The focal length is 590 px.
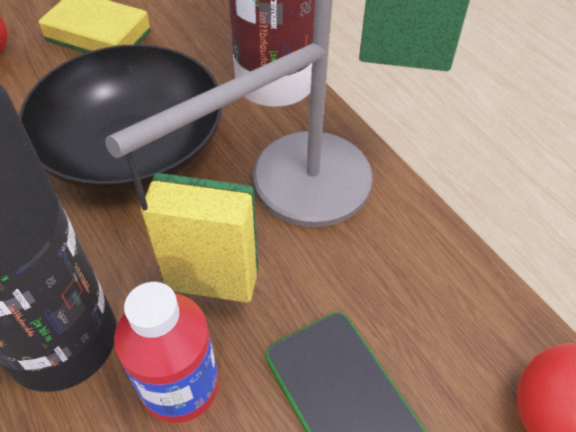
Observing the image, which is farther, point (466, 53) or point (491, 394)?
point (466, 53)

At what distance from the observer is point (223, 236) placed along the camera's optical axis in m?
0.38

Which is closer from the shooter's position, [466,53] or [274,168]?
[274,168]

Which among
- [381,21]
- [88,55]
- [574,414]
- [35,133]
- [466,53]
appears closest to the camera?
[574,414]

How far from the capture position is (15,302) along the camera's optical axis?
344mm

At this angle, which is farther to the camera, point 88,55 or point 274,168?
point 88,55

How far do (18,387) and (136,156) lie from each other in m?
0.24

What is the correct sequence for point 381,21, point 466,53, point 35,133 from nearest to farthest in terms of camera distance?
point 381,21, point 35,133, point 466,53

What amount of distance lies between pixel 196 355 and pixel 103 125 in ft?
1.07

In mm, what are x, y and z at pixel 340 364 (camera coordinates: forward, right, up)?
(450, 40, -113)

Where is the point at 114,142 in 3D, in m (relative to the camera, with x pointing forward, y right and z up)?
(0.315, -0.092, 0.039)

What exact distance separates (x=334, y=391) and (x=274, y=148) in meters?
0.24

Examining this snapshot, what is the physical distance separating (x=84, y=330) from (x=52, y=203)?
112mm

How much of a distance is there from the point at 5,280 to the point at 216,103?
15.7cm

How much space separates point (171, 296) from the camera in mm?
351

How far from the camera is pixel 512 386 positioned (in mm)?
450

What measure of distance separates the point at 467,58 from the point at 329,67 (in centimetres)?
50.0

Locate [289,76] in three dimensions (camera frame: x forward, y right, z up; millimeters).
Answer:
(603, 1, 141)

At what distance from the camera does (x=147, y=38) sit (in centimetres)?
69.9

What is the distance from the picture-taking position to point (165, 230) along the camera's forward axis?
0.38 meters

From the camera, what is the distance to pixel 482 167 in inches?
71.41

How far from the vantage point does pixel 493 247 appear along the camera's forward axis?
1.64 m

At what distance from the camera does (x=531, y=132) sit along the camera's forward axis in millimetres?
1906
